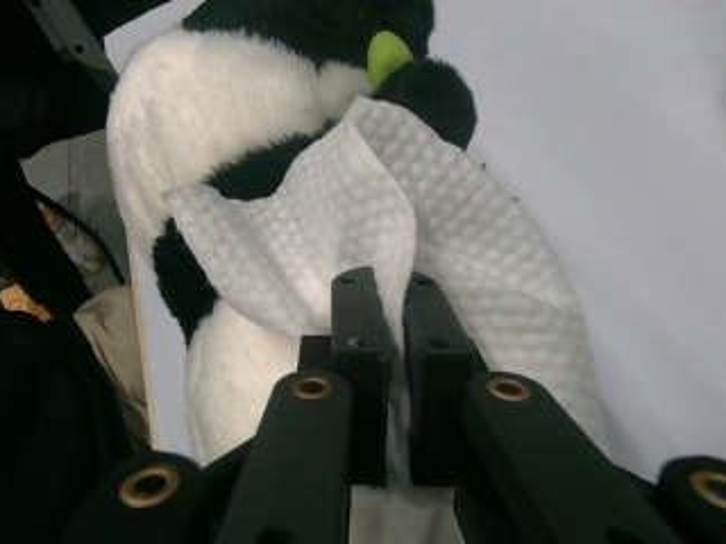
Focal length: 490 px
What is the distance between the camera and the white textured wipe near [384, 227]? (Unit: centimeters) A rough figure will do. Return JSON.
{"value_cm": 10}

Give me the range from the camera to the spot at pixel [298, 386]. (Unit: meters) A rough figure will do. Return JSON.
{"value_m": 0.07}

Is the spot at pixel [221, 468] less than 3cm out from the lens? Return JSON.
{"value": false}

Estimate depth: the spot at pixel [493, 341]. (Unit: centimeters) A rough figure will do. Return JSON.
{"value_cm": 10}

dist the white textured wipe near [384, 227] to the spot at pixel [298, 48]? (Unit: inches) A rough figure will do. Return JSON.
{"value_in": 4}

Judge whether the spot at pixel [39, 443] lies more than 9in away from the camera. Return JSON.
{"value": true}

